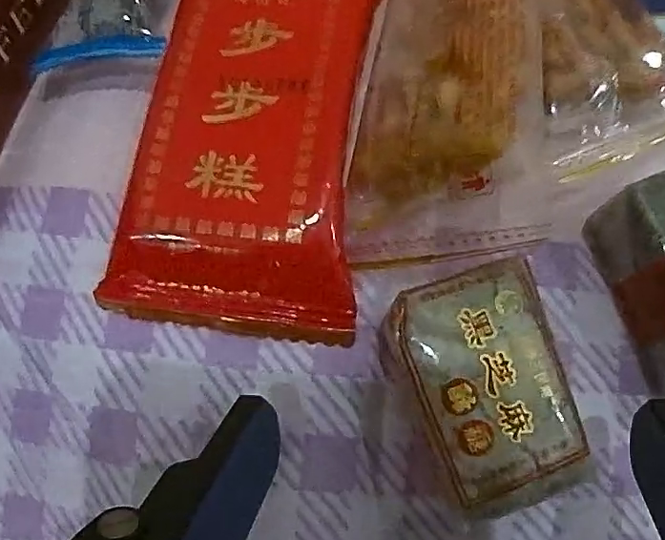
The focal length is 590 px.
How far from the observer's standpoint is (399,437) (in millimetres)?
124

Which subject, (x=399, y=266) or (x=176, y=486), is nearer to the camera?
(x=176, y=486)

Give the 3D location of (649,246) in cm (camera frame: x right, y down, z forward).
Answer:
(6.9, -0.5, 11.6)

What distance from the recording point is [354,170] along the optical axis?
0.133m

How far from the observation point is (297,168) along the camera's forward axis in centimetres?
13.0

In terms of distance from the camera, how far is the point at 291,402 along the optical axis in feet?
0.414

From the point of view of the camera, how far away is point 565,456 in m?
0.103

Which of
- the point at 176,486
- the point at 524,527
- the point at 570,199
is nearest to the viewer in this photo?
the point at 176,486

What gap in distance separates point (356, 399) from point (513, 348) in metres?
0.037

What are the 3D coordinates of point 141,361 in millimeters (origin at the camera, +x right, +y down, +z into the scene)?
(-44, 20, 128)

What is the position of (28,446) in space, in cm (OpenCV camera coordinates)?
(-7.4, 4.1, 12.3)

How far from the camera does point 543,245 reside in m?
0.138

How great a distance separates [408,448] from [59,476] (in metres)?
0.081

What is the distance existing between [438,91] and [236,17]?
0.058 metres

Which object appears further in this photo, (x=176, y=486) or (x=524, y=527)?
(x=524, y=527)

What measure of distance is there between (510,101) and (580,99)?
28 millimetres

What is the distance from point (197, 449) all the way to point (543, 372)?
0.075 metres

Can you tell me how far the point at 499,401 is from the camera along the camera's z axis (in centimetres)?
10.6

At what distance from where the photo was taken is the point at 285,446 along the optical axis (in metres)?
0.123

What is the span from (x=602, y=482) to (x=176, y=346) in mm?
103

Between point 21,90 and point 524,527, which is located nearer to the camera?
point 524,527

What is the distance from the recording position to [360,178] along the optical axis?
133 mm

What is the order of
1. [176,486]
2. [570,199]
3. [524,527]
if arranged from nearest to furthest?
[176,486] < [524,527] < [570,199]
